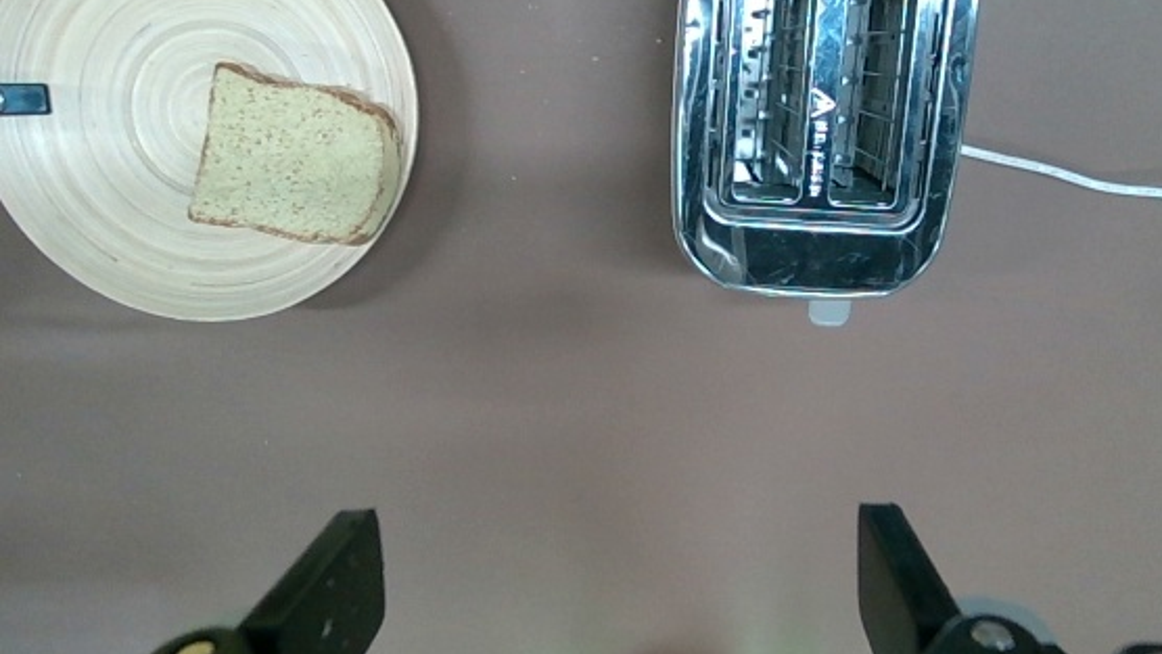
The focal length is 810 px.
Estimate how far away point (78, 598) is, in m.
0.696
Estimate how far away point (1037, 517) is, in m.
0.676
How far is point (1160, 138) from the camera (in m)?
0.610
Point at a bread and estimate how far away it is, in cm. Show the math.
Position in the image: (299, 159)
Edge pixels: (286, 236), (314, 86)
Size in the image = √((314 - 286)² + (236 - 86)²) = 153 px
Real size ≈ 11.0 cm
Depth = focal length · real size / size in the image = 810 · 11.0 / 153 = 58.2 cm
